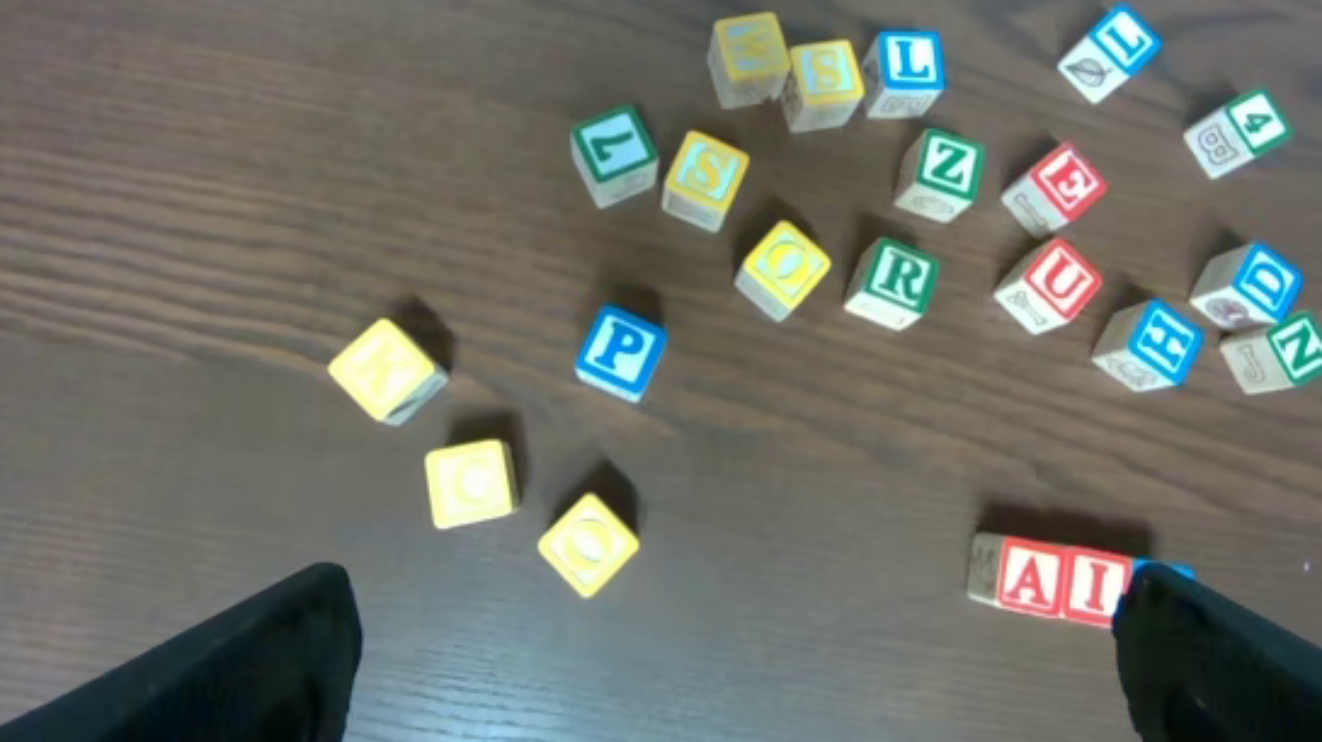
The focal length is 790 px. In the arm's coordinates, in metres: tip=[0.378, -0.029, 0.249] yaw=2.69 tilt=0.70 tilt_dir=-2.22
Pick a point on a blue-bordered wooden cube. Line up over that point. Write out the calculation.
Blue-bordered wooden cube: at (624, 345)
Where the gripper would land: (635, 542)
Error right in the image ≈ -0.007 m
Error up in the image ≈ 0.079 m
Image right, in the arm's axes = (cos(yaw), sin(yaw)) = (cos(2.69), sin(2.69)) = (-0.900, 0.436)
Image up, in the arm's axes = (-sin(yaw), cos(yaw)) = (-0.436, -0.900)
Move = error right × image right + error up × image up = -0.007 × (-0.900, 0.436) + 0.079 × (-0.436, -0.900) = (-0.028, -0.074) m
Goal = tip + move = (0.378, -0.029) + (-0.028, -0.074) = (0.350, -0.103) m
Distance to move = √((-0.028)² + (-0.074)²) = 0.079 m
Lined up already (within 0.02 m)? 0.079 ≥ 0.02, so no
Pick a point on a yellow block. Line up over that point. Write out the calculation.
Yellow block: at (588, 546)
Where the gripper would land: (635, 542)
Error right in the image ≈ -0.019 m
Error up in the image ≈ -0.002 m
Image right, in the arm's axes = (cos(yaw), sin(yaw)) = (cos(2.69), sin(2.69)) = (-0.900, 0.436)
Image up, in the arm's axes = (-sin(yaw), cos(yaw)) = (-0.436, -0.900)
Move = error right × image right + error up × image up = -0.019 × (-0.900, 0.436) + (-0.002) × (-0.436, -0.900) = (0.018, -0.006) m
Goal = tip + move = (0.378, -0.029) + (0.018, -0.006) = (0.396, -0.035) m
Distance to move = √(0.018² + (-0.006)²) = 0.019 m
Lined up already (within 0.02 m)? 0.019 < 0.02, so yes
